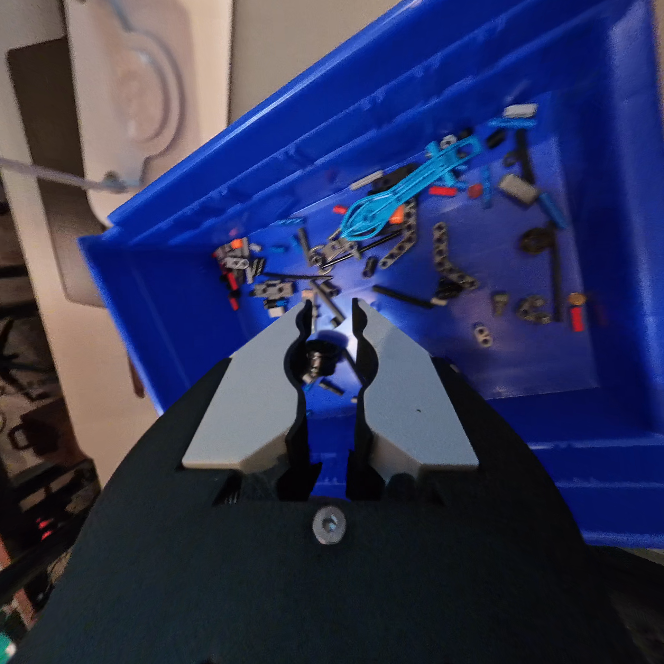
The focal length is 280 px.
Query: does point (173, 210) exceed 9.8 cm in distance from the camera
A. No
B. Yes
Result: B.
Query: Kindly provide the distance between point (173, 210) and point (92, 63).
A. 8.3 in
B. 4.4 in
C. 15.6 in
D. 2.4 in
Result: A.
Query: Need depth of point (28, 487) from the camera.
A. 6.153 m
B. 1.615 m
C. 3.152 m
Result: B.
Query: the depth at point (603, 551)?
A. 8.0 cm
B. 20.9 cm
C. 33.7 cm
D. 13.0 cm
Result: B.
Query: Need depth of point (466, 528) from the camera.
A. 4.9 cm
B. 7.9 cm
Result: A.
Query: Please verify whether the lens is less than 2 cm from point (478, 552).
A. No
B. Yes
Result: A.
